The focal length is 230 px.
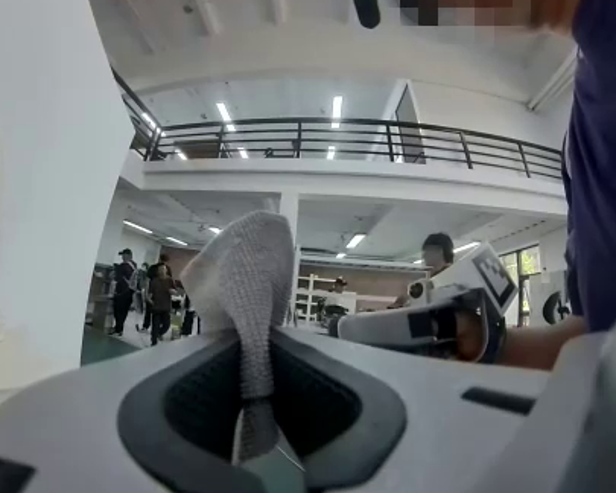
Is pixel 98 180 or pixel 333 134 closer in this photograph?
pixel 98 180

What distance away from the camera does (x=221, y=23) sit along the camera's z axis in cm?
297.1

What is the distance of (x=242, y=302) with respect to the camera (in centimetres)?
10.7

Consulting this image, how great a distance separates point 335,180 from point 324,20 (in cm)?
333.8

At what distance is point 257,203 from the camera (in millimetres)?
3531

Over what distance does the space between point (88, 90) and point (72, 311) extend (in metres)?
1.185

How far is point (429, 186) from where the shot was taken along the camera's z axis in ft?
9.098

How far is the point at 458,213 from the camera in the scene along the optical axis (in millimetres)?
3519

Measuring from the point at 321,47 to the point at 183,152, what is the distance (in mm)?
3123

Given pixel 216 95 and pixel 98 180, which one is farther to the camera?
pixel 216 95

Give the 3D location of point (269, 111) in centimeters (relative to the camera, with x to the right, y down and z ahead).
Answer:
(-76.5, -307.2, 465.1)

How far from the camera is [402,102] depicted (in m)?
3.958

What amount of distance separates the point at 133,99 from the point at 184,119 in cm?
255.2

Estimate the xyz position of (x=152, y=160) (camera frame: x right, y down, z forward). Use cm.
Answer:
(-251.0, -140.0, 302.4)

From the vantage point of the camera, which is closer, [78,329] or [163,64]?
[78,329]

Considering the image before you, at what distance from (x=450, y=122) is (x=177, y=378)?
469.6 centimetres

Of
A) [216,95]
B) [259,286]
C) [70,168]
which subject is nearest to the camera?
[259,286]

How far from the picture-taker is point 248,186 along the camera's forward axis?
2800 millimetres

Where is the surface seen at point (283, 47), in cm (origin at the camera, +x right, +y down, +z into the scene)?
(-26.0, -355.9, 325.8)

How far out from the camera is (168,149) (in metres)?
3.140

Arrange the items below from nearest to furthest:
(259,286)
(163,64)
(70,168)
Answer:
1. (259,286)
2. (70,168)
3. (163,64)

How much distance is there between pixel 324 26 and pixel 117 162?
4.428 metres

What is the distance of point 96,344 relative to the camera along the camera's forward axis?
2.126m
